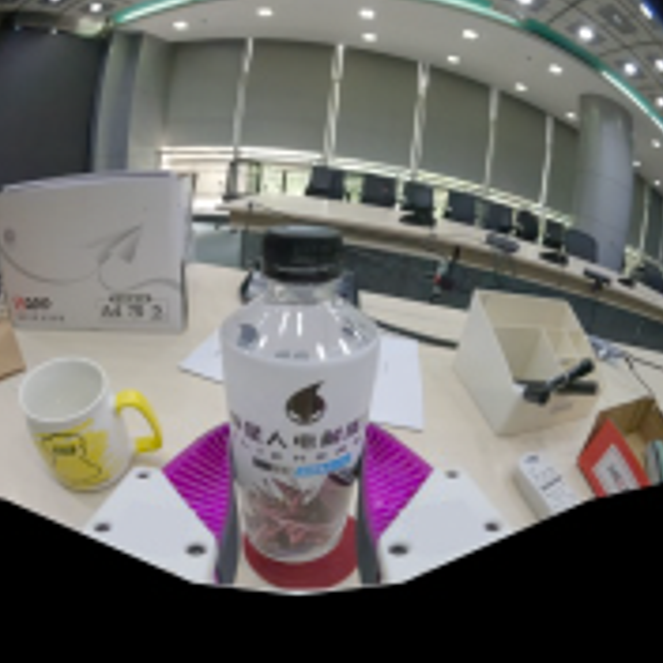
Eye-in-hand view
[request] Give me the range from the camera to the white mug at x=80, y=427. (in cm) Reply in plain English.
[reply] From where the picture was taken, the white mug at x=80, y=427 is about 17 cm away.
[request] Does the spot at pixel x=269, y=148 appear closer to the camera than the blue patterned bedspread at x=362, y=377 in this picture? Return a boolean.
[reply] There isn't a blue patterned bedspread in this view.
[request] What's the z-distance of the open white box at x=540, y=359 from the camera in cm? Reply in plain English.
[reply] The open white box at x=540, y=359 lies at roughly 40 cm from the camera.
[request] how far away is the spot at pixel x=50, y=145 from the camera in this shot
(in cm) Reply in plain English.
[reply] Along the camera's viewing axis, the spot at pixel x=50, y=145 is 216 cm out.
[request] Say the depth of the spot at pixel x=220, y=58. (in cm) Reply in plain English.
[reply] The depth of the spot at pixel x=220, y=58 is 341 cm.
